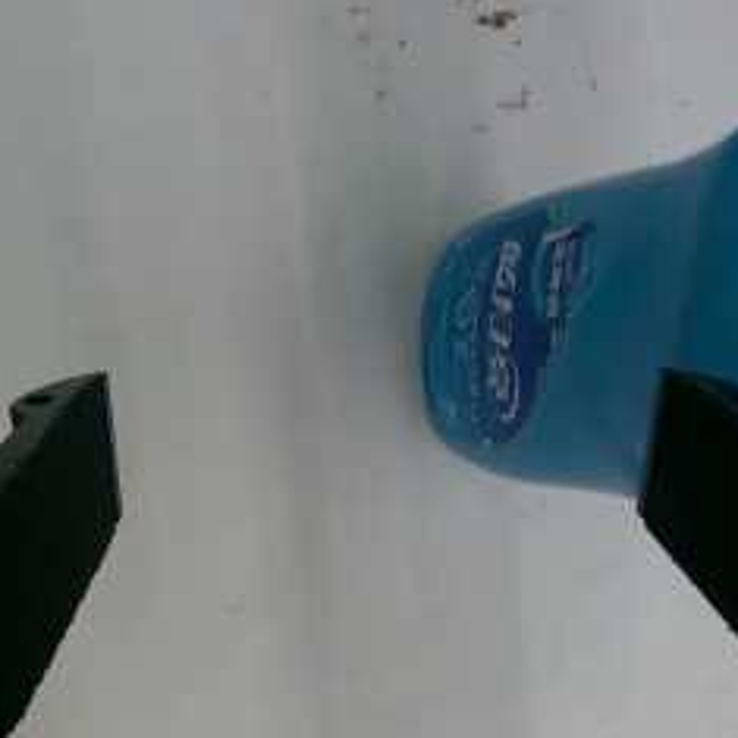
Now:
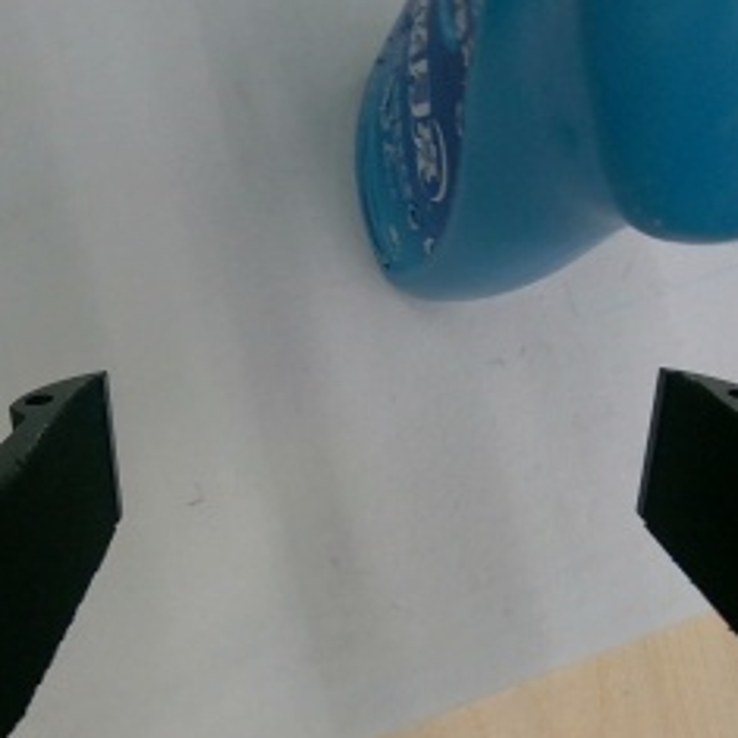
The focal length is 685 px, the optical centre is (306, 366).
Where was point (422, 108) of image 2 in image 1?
[501, 339]
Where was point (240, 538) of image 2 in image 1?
[272, 644]
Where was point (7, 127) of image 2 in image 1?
[117, 253]
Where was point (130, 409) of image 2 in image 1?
[190, 518]
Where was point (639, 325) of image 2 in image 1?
hidden
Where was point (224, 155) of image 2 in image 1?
[305, 301]
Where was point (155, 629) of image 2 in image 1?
[185, 717]
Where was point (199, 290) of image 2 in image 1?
[266, 419]
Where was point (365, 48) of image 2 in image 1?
[442, 221]
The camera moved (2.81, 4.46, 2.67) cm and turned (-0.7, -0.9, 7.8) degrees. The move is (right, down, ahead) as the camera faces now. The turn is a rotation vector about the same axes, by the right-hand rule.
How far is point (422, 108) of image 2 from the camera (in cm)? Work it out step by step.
Same point in image 1: (501, 339)
Lens distortion: small
With the camera's turn undone = (501, 339) rotated by (0.7, 0.9, -7.8) degrees = (507, 303)
Parallax in y = 303 - 108 = 195 px
Pixels from centre = 303 - 366 = -63 px
Depth = (focal length * move down - pixels from centre * move ahead) / parallax = (685 * 4.46 - (-63) * 2.67) / 195 = (3055.1 - (-168.21)) / 195 = 3223.31 / 195 = 16.5 cm
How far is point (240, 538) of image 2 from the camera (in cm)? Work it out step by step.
Same point in image 1: (272, 644)
Lens distortion: small
With the camera's turn undone = (272, 644) rotated by (0.7, 0.9, -7.8) degrees = (320, 636)
Parallax in y = 636 - 538 = 98 px
Pixels from centre = 636 - 366 = 270 px
Depth = (focal length * move down - pixels from centre * move ahead) / parallax = (685 * 4.46 - 270 * 2.67) / 98 = (3055.1 - 720.9) / 98 = 2334.2 / 98 = 23.8 cm
